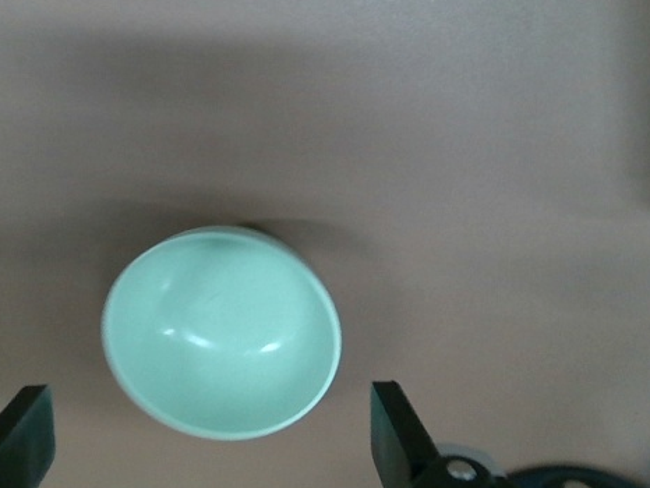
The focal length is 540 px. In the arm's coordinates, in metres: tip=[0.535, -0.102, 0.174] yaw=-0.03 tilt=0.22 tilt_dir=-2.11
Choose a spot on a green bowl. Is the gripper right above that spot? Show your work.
Green bowl: at (222, 331)
Where the gripper would land: (259, 202)
Offset right in the picture ≈ -0.024 m
Offset up in the picture ≈ -0.089 m
Picture right, in the arm's axes = (cos(yaw), sin(yaw)) = (cos(-0.03), sin(-0.03)) = (1.000, -0.030)
Picture up, in the arm's axes = (-sin(yaw), cos(yaw)) = (0.030, 1.000)
Move = offset right × picture right + offset up × picture up = -0.024 × (1.000, -0.030) + (-0.089) × (0.030, 1.000) = (-0.027, -0.088) m
New position = tip + move = (0.535, -0.102) + (-0.027, -0.088) = (0.508, -0.190) m
Length of the move = √((-0.027)² + (-0.088)²) = 0.092 m
Lined up (within 0.02 m)? 0.092 ≥ 0.02, so no
